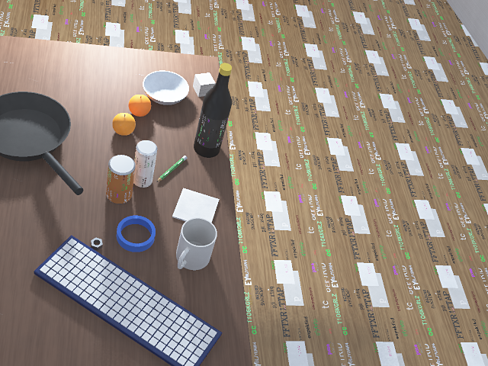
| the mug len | 0.4 feet |
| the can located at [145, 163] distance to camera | 5.5 feet |
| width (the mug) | 0.3 feet |
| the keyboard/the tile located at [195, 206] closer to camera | the keyboard |
